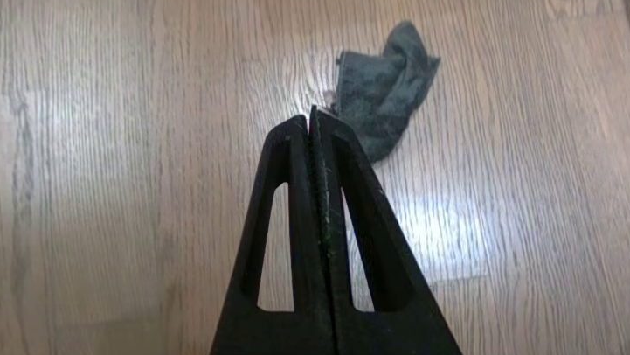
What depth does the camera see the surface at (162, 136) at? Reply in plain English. The depth of the surface at (162, 136) is 67.9cm.
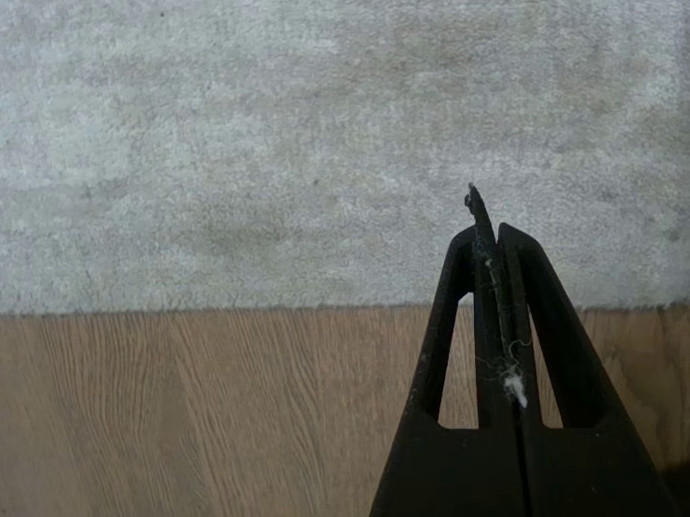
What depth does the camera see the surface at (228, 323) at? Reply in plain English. The depth of the surface at (228, 323) is 56.2cm.
